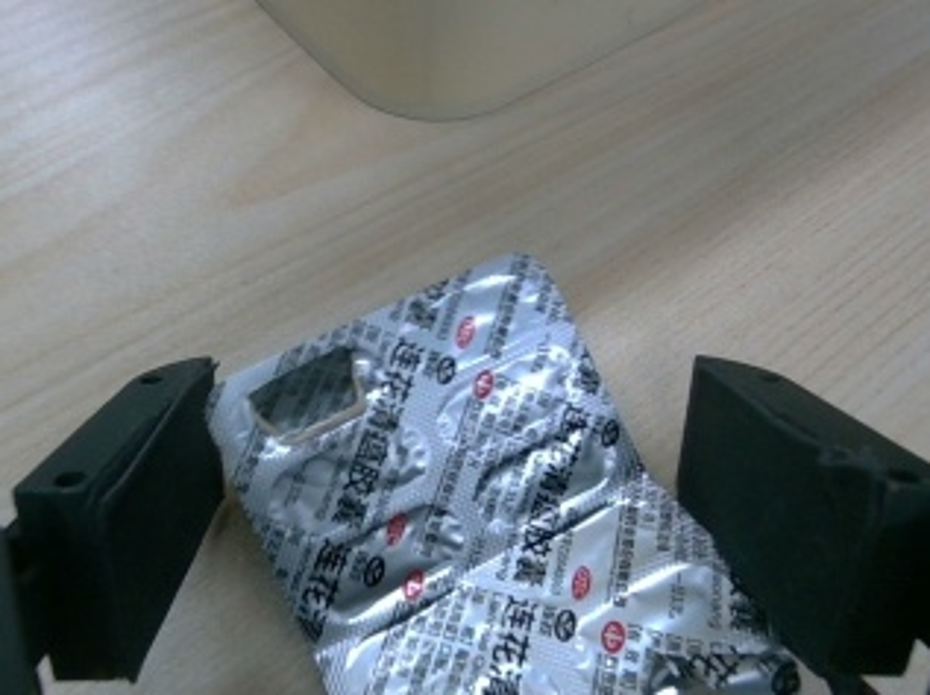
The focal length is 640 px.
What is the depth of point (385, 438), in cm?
9.5
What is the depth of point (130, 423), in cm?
7.4
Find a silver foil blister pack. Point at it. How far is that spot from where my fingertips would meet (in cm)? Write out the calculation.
Where the fingertips would meet: at (459, 394), depth ≈ 11.4 cm
Silver foil blister pack: at (503, 573), depth ≈ 8.8 cm
Ahead = object depth - fingertip depth = 8.8 - 11.4 = -2.6 cm
Right of the fingertips ≈ 0.4 cm
Down from the fingertips ≈ 2.3 cm
Total distance = √(ahead² + right² + down²) = √((-2.6)² + 0.4² + 2.3²) = 3.5 cm
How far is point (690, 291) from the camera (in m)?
0.12
